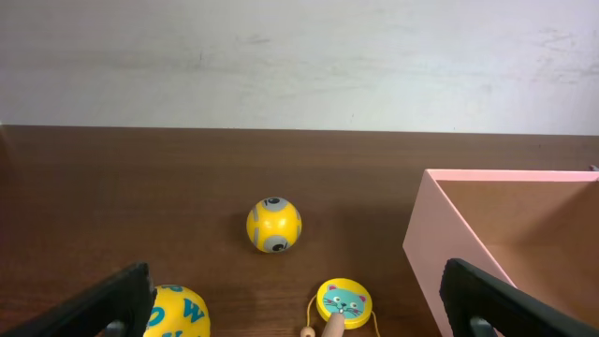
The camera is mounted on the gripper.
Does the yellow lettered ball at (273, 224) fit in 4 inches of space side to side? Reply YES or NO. YES
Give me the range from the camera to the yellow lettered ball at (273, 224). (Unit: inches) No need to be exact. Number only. 12
